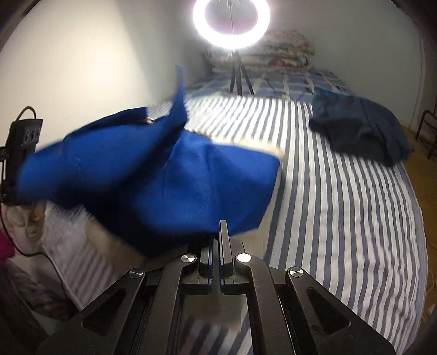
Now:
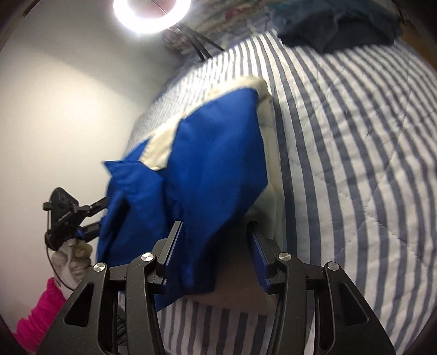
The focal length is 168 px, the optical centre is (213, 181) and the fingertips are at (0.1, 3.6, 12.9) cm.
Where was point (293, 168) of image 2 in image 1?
[278, 233]
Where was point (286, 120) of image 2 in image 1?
[286, 195]
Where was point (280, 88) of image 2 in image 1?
[291, 165]
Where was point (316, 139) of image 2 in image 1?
[301, 220]
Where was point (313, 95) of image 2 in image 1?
[313, 184]
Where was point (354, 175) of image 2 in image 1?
[317, 254]
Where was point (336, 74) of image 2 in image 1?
[336, 174]
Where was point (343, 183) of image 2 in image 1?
[308, 256]
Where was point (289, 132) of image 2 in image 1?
[285, 205]
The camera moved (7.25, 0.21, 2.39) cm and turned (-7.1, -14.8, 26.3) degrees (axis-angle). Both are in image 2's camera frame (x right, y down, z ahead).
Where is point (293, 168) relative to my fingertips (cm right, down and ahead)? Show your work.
Same point in image 1: (278, 233)
Lens distortion: too large to triangulate
Depth by eye ≈ 15.9 cm
Right of the camera ≈ 8.2 cm
Down from the camera ≈ -1.4 cm
Offset = (right, down, depth) - fingertips = (8.2, -1.4, 15.9) - (0.1, 3.6, 12.9) = (8.1, -5.0, 3.0) cm
Between the fingers? no
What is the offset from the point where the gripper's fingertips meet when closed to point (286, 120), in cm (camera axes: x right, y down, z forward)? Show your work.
Same point in image 1: (286, 195)
Lens distortion: noticeable, but triangulation still works here
Corrected for the turn = (286, 195) rotated by (7.1, 14.8, -26.3) degrees = (338, 124)
Parallax in x = 338 - 286 = 52 px
Pixels from centre = 338 - 213 = 125 px
Depth = (focal length × move right - pixels from centre × move ahead) / parallax = (168 × 7.25 - 125 × 2.39) / 52 = (1218 - 298.75) / 52 = 919.25 / 52 = 17.7 cm
Right of the camera ≈ 8.6 cm
Down from the camera ≈ -7.3 cm
Offset = (right, down, depth) - fingertips = (8.6, -7.3, 17.7) - (0.1, 3.6, 12.9) = (8.5, -10.9, 4.8) cm
Between the fingers? no
